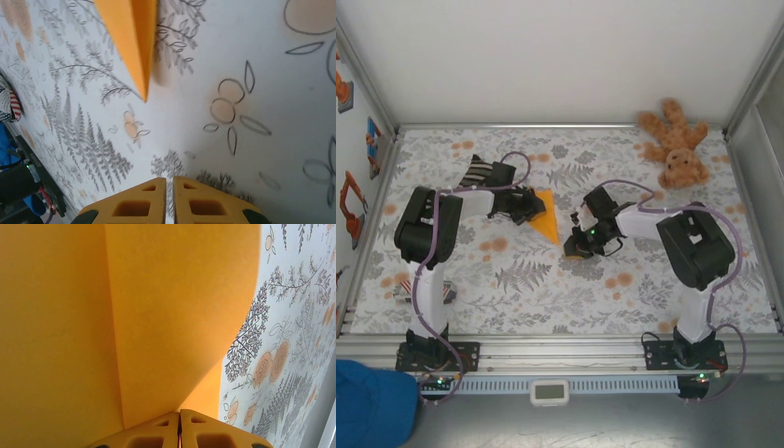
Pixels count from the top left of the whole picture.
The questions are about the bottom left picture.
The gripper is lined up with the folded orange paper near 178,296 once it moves 0.1 cm to the left and 5.4 cm up.
